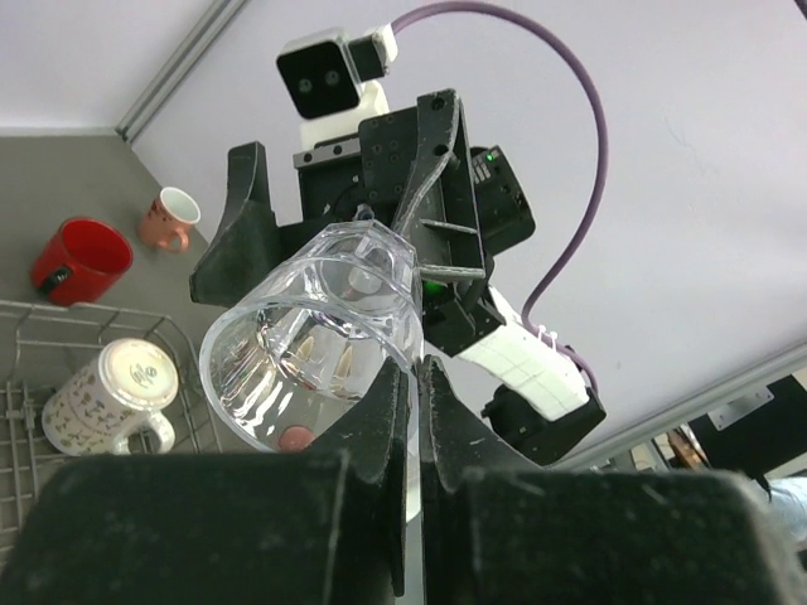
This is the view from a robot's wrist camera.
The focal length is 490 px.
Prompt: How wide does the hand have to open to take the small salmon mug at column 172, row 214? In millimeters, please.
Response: 68 mm.

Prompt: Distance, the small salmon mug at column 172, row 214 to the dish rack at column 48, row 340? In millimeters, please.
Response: 257 mm.

